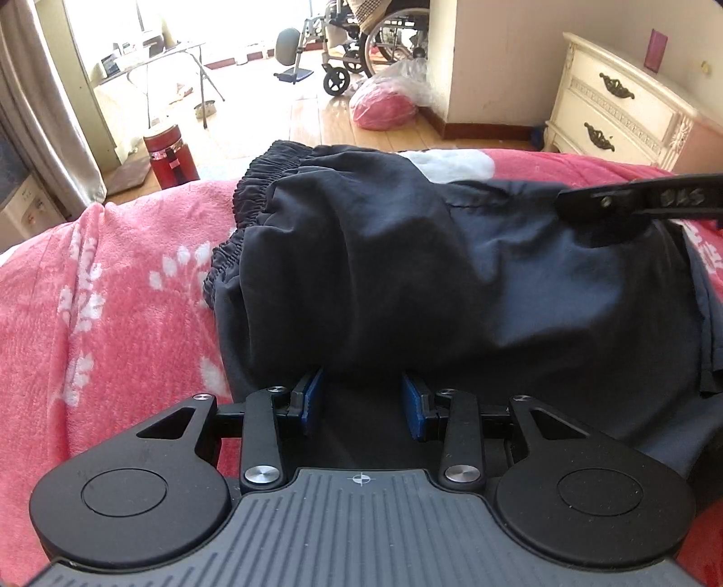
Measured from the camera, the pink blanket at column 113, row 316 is 18.4 centimeters away.
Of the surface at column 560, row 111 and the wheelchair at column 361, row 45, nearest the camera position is the surface at column 560, row 111.
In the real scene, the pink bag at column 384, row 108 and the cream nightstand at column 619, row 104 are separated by 84.3 centimeters, point to point.
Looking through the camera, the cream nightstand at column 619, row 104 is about 60.0 centimeters away.
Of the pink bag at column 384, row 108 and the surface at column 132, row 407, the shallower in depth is the surface at column 132, row 407.
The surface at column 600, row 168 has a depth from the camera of 27.2 centimeters.
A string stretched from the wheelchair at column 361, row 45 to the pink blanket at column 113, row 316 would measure 149.4 centimeters.
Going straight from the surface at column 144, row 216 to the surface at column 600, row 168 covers 44.7 centimeters.
